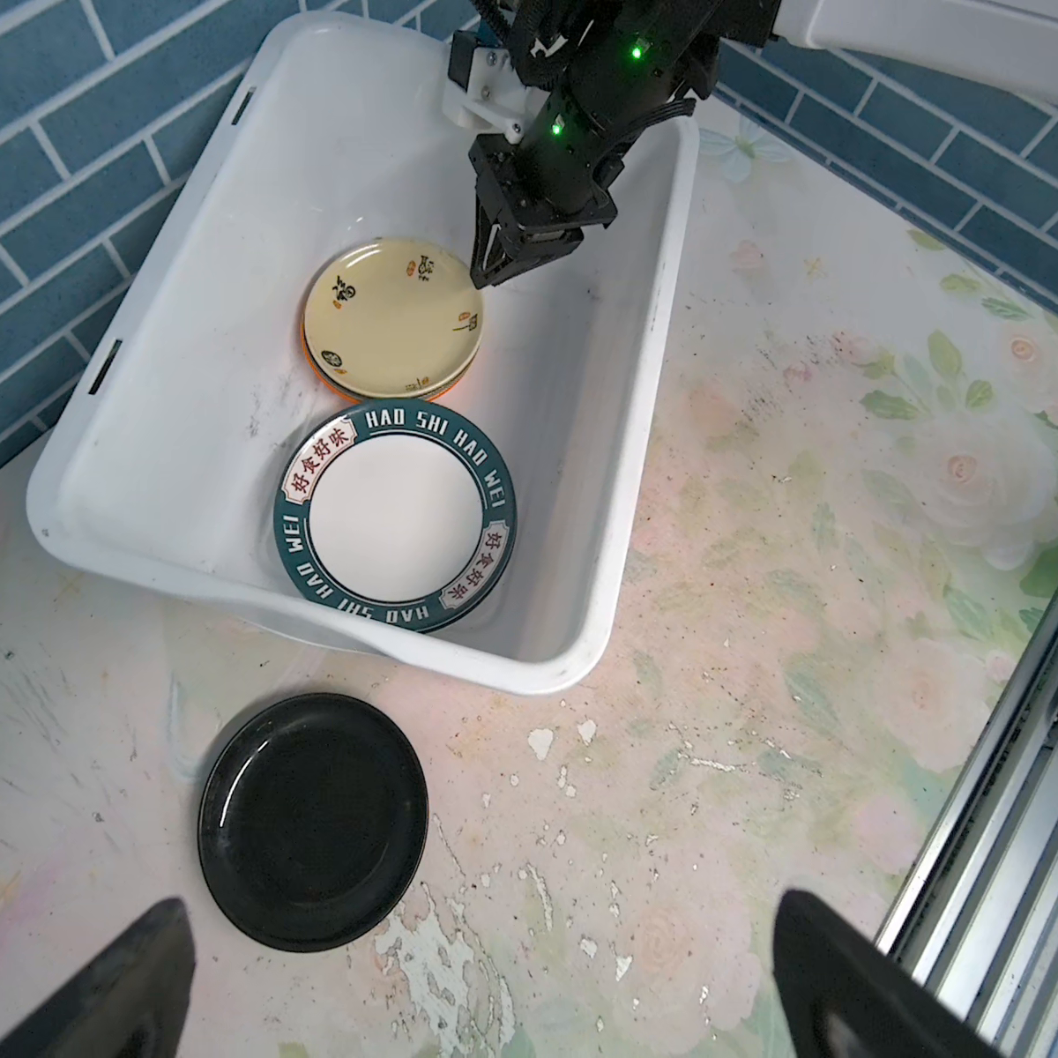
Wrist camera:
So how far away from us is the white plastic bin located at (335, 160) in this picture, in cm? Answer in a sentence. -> Seen from the camera, the white plastic bin located at (335, 160) lies at a depth of 48.3 cm.
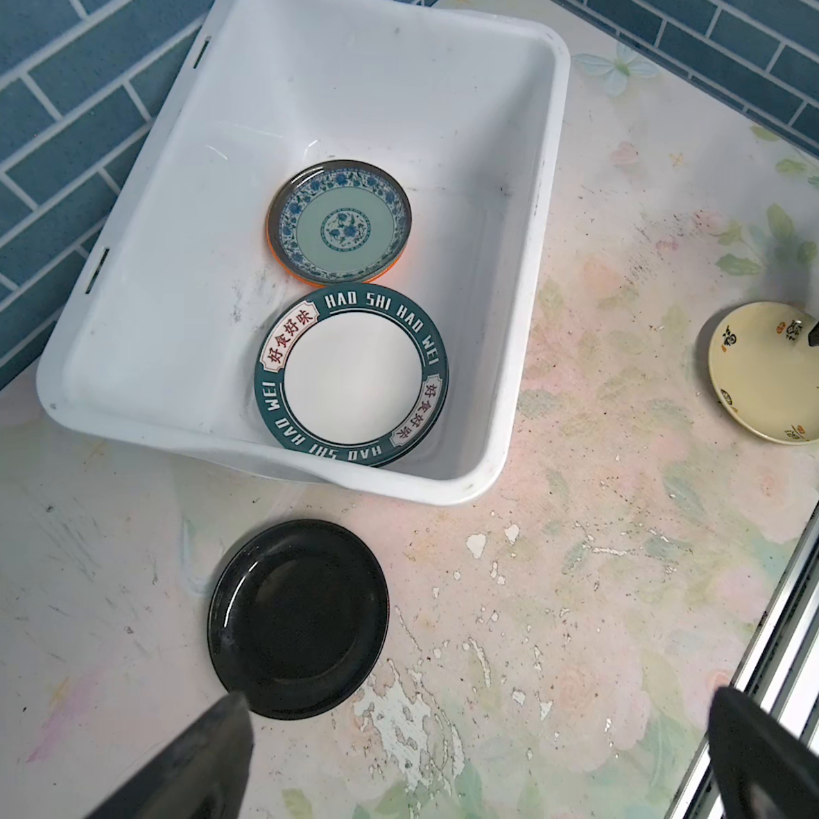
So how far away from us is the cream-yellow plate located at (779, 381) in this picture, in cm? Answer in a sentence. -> Seen from the camera, the cream-yellow plate located at (779, 381) lies at a depth of 49.6 cm.
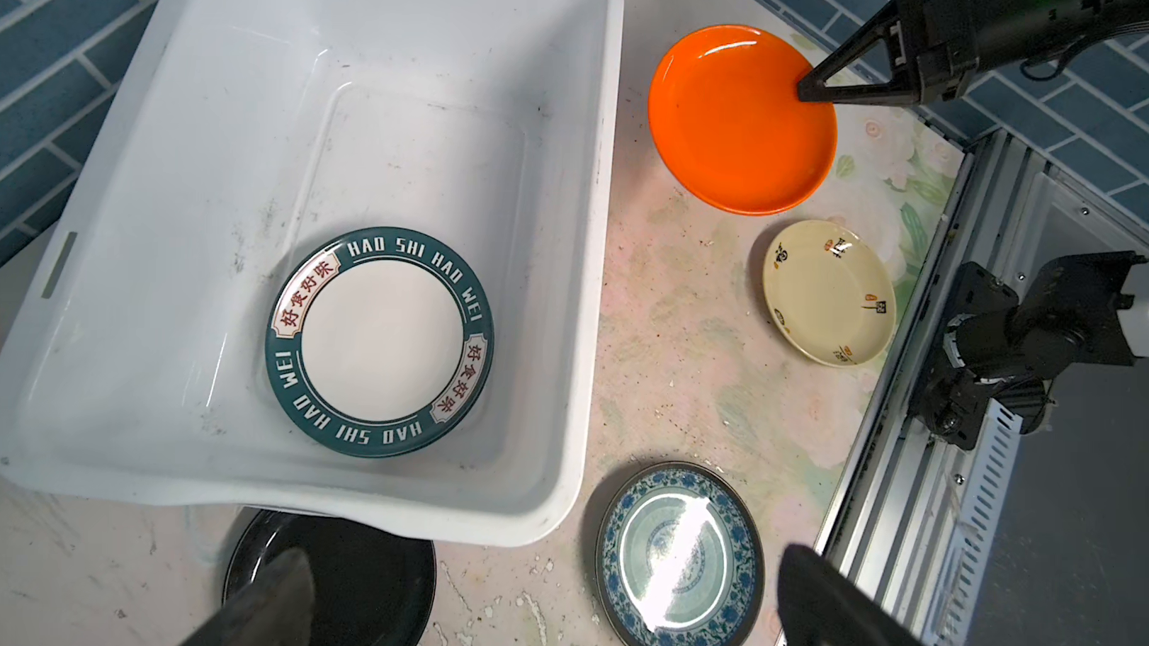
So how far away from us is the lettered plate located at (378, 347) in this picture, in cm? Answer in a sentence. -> Seen from the camera, the lettered plate located at (378, 347) lies at a depth of 41.1 cm.
